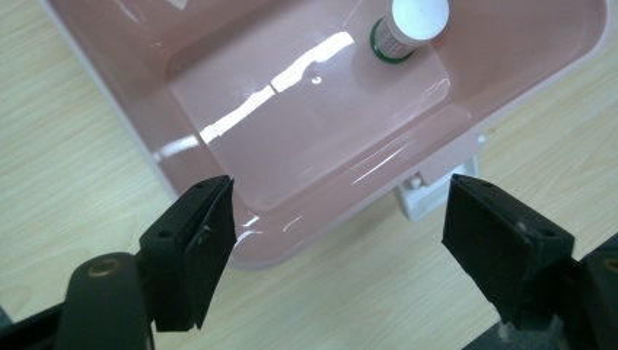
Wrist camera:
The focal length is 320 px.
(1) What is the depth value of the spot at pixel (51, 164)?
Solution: 9.2in.
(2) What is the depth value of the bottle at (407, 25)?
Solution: 8.3in.
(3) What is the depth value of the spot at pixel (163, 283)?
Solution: 2.6in.
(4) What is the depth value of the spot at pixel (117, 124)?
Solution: 9.4in.
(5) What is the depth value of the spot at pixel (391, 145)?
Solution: 10.5in.
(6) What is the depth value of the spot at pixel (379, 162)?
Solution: 10.4in.
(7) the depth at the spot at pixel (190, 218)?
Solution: 2.9in.
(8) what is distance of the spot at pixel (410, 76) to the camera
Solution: 10.6in.
